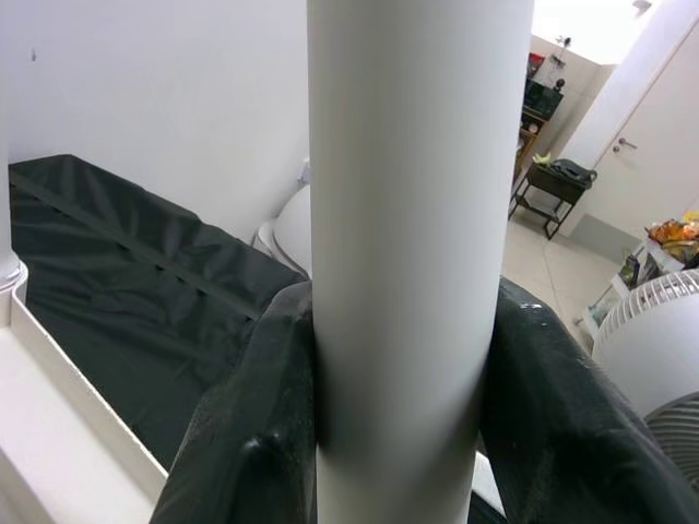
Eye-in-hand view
Taking the spot at x=470, y=319 as the closer one, how much farther is the spot at x=145, y=508? Measure in millimetres.
Answer:
196 millimeters farther.
Q: distance between the spot at x=458, y=175 and the spot at x=519, y=388? Measure in millimetres.
Answer:
Close to 31 millimeters.
Which one's nearer, the spot at x=519, y=388 or the spot at x=76, y=159?
Answer:
The spot at x=519, y=388 is nearer.
camera to the spot at x=356, y=459 distance pls
Measure in millimetres.
Answer:
About 73 millimeters.
I'm checking: the spot at x=4, y=462 further than 200 millimeters from the camera? (Y/N)
Answer:
Y.
